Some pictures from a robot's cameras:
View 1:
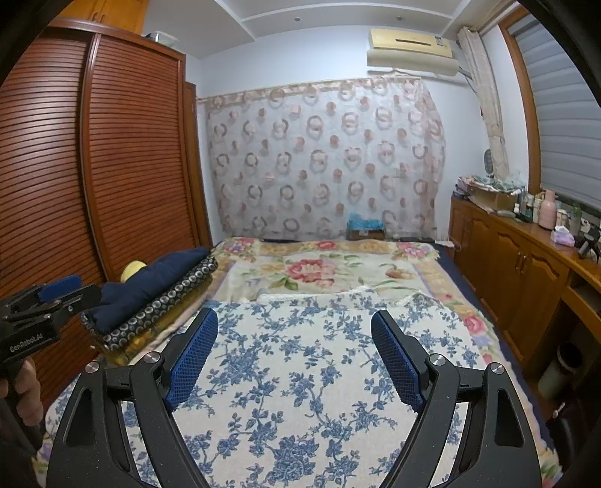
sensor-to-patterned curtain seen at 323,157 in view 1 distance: 1.96 metres.
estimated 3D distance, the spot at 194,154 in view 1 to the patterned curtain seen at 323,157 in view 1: 1.23 metres.
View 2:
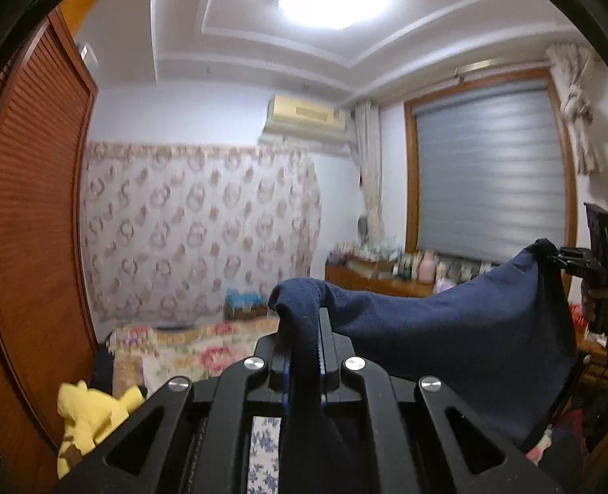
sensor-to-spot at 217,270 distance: 2.09 metres.
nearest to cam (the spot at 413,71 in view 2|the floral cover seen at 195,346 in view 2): The floral cover seen at 195,346 in view 2.
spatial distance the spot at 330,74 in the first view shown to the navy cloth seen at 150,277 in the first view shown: 2.15 metres.
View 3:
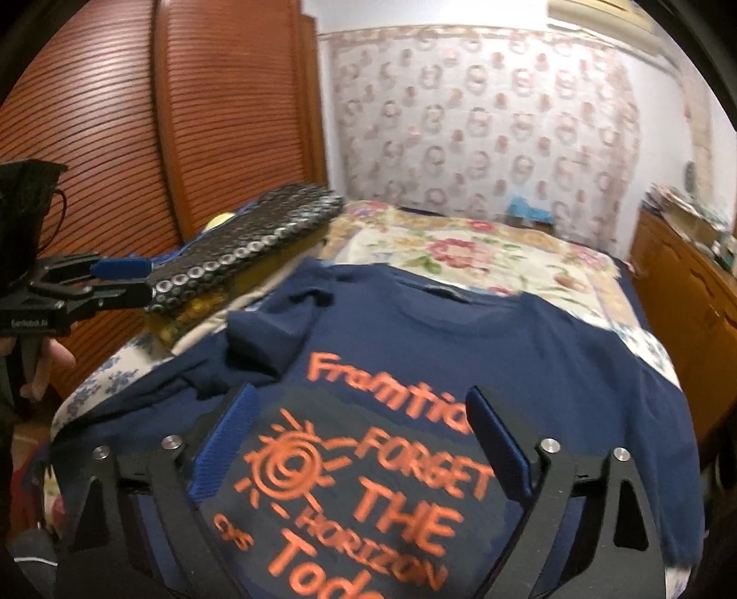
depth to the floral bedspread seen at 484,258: 1.01 metres.
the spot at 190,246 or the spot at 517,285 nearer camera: The spot at 190,246.
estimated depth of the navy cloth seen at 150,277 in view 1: 0.39 metres.
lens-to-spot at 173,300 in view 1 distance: 0.39 metres.
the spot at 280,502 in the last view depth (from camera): 0.15 metres.
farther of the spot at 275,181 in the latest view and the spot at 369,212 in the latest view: The spot at 369,212 in the latest view.
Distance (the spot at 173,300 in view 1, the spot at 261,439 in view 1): 0.29 metres.
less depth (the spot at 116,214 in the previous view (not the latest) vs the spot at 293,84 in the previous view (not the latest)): The spot at 116,214 in the previous view (not the latest).
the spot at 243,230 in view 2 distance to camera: 2.17 metres.
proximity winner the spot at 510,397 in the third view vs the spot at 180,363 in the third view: The spot at 510,397 in the third view.
